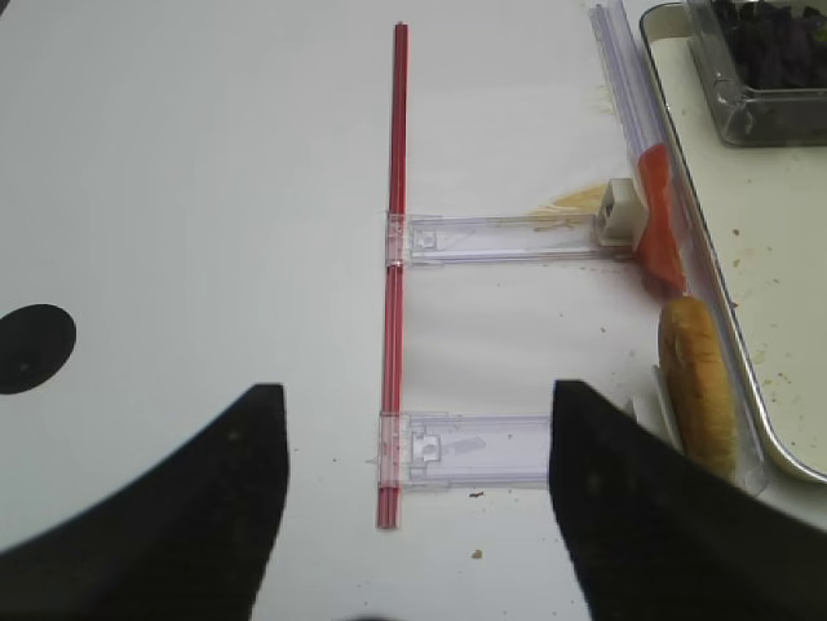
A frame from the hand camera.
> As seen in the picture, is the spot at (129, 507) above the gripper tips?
no
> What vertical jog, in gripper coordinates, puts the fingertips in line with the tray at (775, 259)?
5.7 centimetres down
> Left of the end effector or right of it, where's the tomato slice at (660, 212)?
right
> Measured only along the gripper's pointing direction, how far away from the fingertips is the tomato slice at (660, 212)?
23.7 centimetres
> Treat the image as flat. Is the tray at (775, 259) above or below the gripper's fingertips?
above
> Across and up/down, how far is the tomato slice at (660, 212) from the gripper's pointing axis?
13.7 centimetres right and 2.3 centimetres down
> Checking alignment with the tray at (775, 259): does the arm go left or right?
right
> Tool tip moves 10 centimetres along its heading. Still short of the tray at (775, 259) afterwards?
yes
